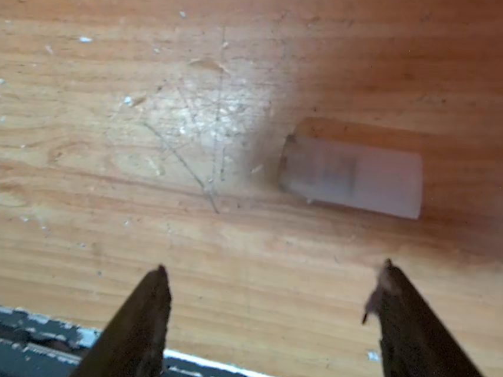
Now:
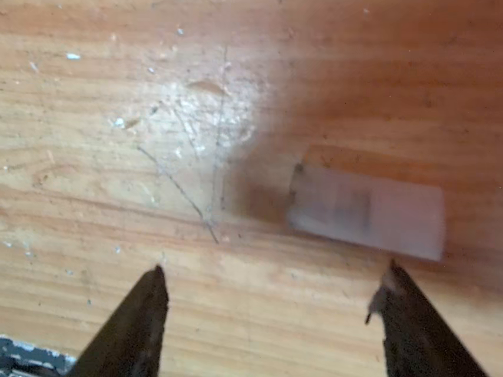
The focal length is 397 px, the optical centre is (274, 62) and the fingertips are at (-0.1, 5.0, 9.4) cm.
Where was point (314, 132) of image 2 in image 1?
[304, 106]
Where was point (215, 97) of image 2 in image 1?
[214, 74]
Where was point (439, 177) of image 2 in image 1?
[418, 144]
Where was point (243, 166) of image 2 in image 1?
[241, 139]
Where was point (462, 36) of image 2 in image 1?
[437, 12]
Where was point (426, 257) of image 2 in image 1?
[406, 217]
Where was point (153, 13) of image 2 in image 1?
out of view
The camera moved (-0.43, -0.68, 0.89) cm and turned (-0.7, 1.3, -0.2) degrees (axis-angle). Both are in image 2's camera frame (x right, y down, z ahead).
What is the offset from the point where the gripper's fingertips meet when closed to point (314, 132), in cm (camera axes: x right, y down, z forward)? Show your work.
In image 1: (304, 106)
Lens distortion: small
Corrected for the turn = (304, 106) rotated by (0.7, -1.3, 0.2) degrees = (295, 101)
Parallax in y = 101 − 132 = -31 px
Pixels from centre = 101 − 62 = 39 px
Depth = (focal length × move down − pixels from centre × move ahead) ÷ parallax = (397 × (-0.68) − 39 × 0.89) ÷ (-31) = (-269.96 − 34.71) ÷ (-31) = -304.67 ÷ (-31) = 9.8 cm
Right of the camera = (x − centre x) × depth ÷ focal length = (314 − 274) × 9.8 ÷ 397 = 1.0 cm
Down from the camera = (y − centre y) × depth ÷ focal length = (132 − 62) × 9.8 ÷ 397 = 1.7 cm
Offset = (right, down, depth) − fingertips = (1.0, 1.7, 9.8) − (-0.1, 5.0, 9.4) = (1.1, -3.3, 0.4) cm
Between the fingers? no
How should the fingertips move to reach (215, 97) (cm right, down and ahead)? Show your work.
In image 1: (214, 74)
Lens distortion: small
Corrected for the turn = (214, 74) rotated by (0.7, -1.3, 0.2) degrees = (205, 69)
Parallax in y = 69 − 97 = -28 px
Pixels from centre = 69 − 62 = 7 px
Depth = (focal length × move down − pixels from centre × move ahead) ÷ parallax = (397 × (-0.68) − 7 × 0.89) ÷ (-28) = (-269.96 − 6.23) ÷ (-28) = -276.19 ÷ (-28) = 9.9 cm
Right of the camera = (x − centre x) × depth ÷ focal length = (215 − 274) × 9.9 ÷ 397 = -1.5 cm
Down from the camera = (y − centre y) × depth ÷ focal length = (97 − 62) × 9.9 ÷ 397 = 0.9 cm
Offset = (right, down, depth) − fingertips = (-1.5, 0.9, 9.9) − (-0.1, 5.0, 9.4) = (-1.4, -4.1, 0.5) cm
Between the fingers? no
